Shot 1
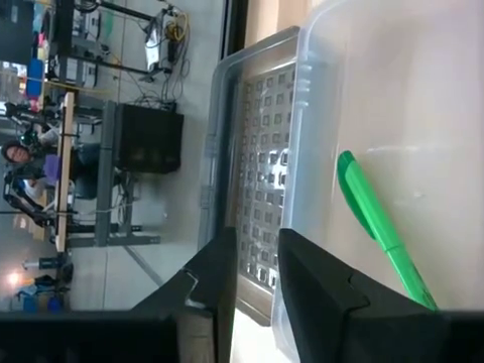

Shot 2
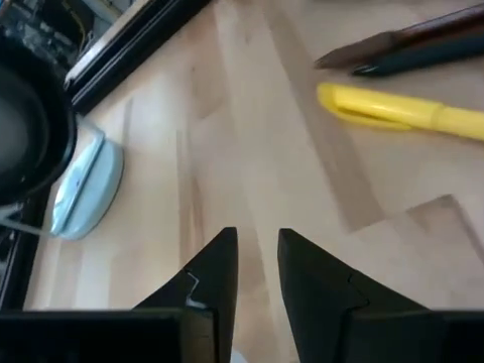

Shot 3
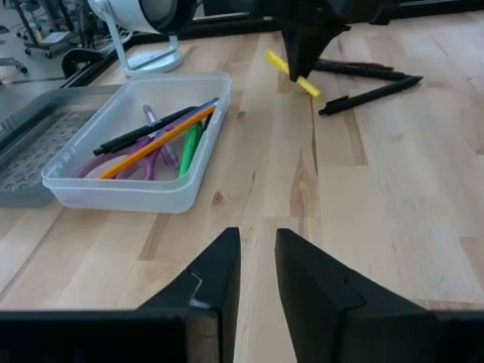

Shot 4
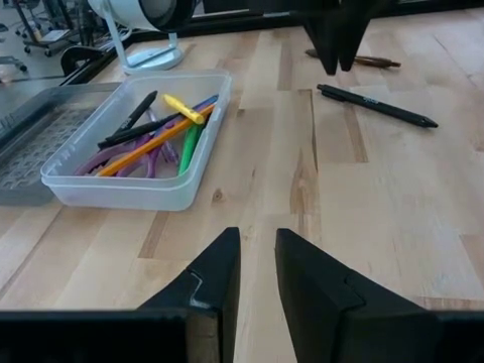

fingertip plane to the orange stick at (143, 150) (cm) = 19.5
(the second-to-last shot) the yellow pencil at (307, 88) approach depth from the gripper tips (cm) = 31.8
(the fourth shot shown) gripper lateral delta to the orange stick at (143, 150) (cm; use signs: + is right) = -8.8
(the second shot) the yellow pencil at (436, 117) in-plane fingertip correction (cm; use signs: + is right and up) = 7.4, 3.6
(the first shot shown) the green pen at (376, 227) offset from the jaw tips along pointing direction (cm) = 6.9
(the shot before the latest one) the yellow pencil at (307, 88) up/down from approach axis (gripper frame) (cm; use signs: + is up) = 3.0
